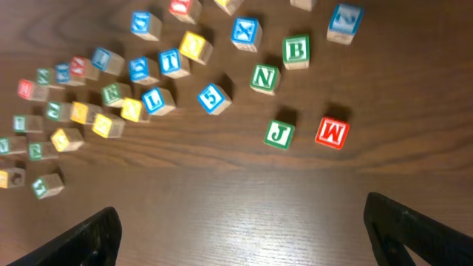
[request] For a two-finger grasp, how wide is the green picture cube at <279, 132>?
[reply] 0.031 m
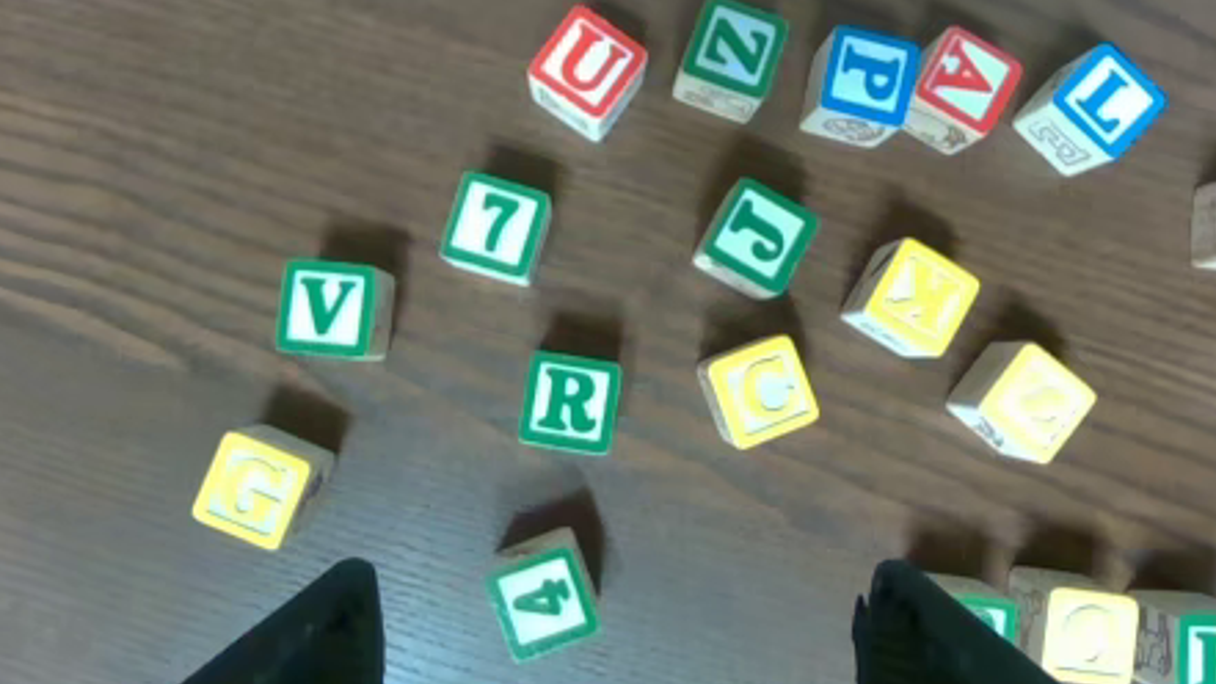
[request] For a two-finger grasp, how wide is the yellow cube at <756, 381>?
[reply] 0.031 m
